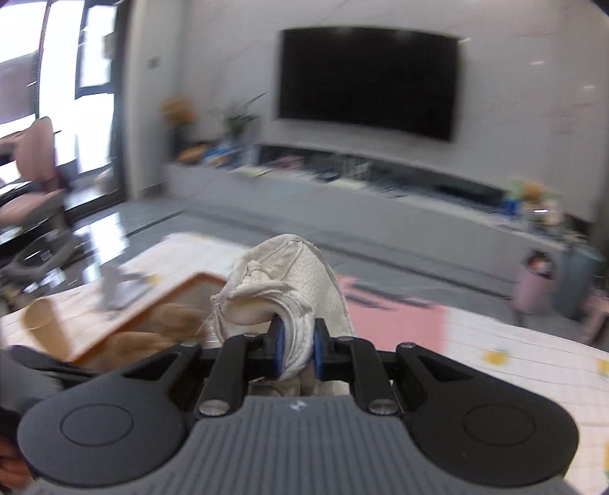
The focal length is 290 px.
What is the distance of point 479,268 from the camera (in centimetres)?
143.2

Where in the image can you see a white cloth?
(289, 289)

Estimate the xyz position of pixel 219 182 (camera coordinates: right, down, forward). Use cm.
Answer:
(-62.2, -47.9, 200.7)

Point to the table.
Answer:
(535, 366)

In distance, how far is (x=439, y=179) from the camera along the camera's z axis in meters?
1.62

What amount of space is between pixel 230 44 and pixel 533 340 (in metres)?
2.48

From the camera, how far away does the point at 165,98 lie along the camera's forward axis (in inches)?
83.12

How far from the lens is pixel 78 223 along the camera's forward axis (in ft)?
5.78

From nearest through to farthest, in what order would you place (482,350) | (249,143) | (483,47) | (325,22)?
(482,350) < (483,47) < (325,22) < (249,143)

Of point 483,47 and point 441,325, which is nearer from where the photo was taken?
point 441,325

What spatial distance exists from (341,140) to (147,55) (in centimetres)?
184.0

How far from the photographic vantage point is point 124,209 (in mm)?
2028

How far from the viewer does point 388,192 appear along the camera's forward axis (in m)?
1.64

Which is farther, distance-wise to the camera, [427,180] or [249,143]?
[249,143]

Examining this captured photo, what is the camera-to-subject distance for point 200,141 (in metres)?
2.28

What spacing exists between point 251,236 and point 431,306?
51.36 inches

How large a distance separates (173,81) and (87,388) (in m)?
2.80

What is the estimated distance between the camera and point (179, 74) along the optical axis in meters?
2.10

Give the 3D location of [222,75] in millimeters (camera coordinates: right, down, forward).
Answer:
(-641, -1375, 1931)
